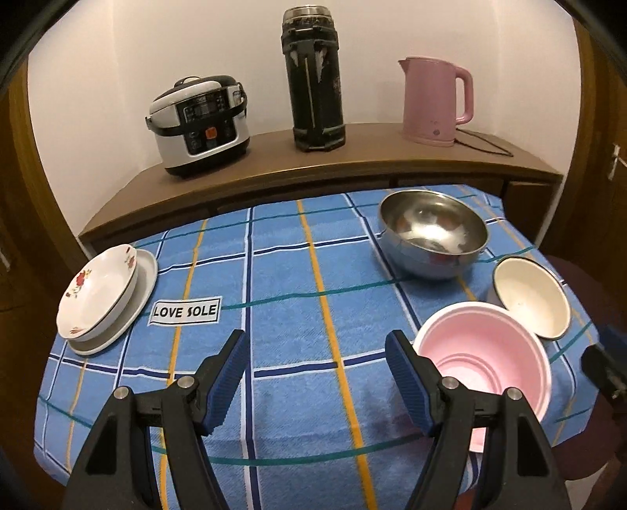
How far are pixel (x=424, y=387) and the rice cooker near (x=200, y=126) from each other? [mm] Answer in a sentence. The vector from pixel (x=424, y=387) to the rice cooker near (x=200, y=126) has a length of 493 mm.
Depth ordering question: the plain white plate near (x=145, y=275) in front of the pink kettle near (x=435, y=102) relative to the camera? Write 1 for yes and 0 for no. 1
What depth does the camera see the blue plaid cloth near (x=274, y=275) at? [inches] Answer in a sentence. From the lens, the blue plaid cloth near (x=274, y=275) is about 10.6 in away.
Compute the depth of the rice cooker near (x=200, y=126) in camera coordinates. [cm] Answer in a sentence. The range from the camera to the rice cooker near (x=200, y=126) is 35.7 cm.
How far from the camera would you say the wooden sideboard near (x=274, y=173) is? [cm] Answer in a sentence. From the lens, the wooden sideboard near (x=274, y=173) is about 38.4 cm away.
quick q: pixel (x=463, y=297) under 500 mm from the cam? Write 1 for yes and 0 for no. 1
